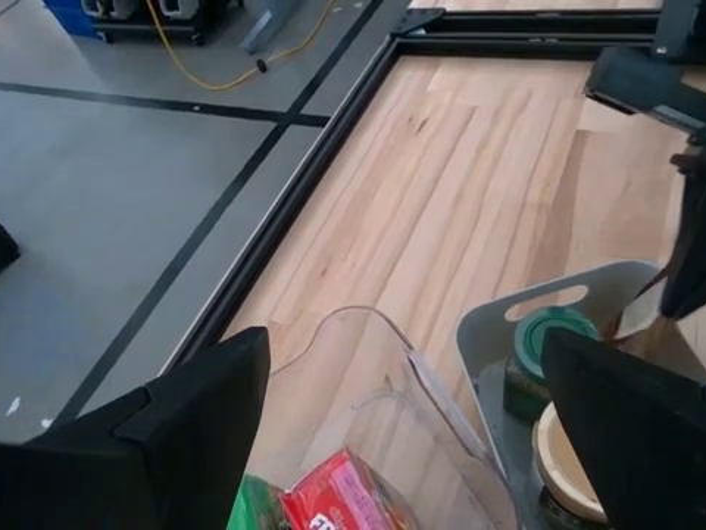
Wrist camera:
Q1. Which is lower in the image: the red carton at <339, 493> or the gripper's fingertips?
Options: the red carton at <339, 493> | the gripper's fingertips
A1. the red carton at <339, 493>

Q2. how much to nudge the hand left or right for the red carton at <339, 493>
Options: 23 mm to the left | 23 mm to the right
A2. 23 mm to the left

